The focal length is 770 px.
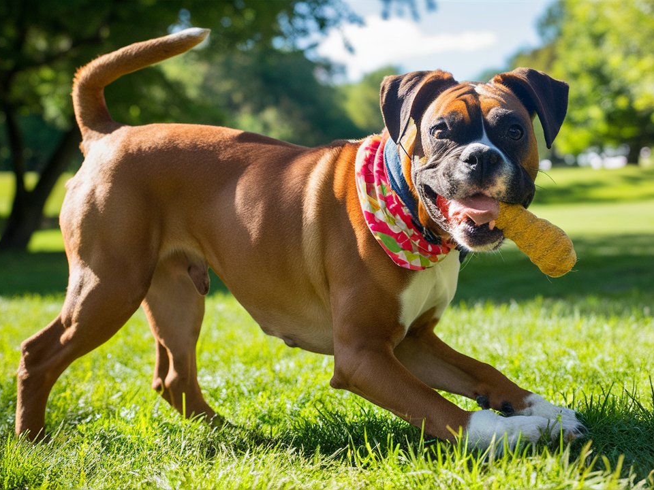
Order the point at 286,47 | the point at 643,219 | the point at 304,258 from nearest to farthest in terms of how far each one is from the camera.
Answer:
1. the point at 304,258
2. the point at 286,47
3. the point at 643,219

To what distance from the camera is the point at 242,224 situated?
3.69 meters

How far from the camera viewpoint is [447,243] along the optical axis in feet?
10.7

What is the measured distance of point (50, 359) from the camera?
12.2ft

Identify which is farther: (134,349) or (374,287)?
(134,349)

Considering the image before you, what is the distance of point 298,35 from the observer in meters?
18.0

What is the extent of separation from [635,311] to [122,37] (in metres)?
12.0

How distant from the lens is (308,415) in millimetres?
3701

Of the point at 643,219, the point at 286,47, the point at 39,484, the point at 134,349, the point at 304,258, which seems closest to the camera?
the point at 39,484

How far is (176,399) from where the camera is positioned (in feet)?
13.3

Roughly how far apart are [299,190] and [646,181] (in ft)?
147

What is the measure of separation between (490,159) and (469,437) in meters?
1.06

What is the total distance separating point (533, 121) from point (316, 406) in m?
1.72

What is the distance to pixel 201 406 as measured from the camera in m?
4.05

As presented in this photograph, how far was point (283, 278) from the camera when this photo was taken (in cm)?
364

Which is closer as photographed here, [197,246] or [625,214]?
[197,246]

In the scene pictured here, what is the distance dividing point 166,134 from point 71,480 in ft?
5.91

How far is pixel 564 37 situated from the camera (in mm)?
50647

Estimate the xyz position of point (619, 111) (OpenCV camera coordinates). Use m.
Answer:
(17.40, -7.97, 44.96)

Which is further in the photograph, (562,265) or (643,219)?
(643,219)

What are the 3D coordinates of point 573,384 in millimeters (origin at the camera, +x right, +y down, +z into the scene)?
(1304, 736, 4000)

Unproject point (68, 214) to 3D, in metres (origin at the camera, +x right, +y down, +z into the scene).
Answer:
(-1.29, -0.15, 3.88)

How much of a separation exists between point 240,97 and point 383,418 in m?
57.6
